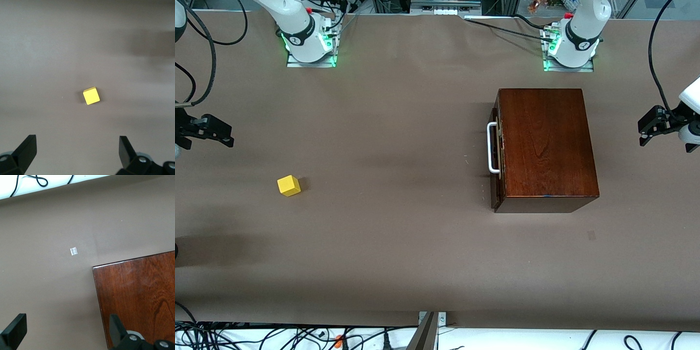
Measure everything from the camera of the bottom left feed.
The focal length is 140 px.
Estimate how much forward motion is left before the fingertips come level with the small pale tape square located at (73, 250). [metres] Close to 0.419 metres.
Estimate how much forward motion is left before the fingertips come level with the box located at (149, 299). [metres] Close to 0.183 metres.
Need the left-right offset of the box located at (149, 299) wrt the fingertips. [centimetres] About 19.0 centimetres right, I think.
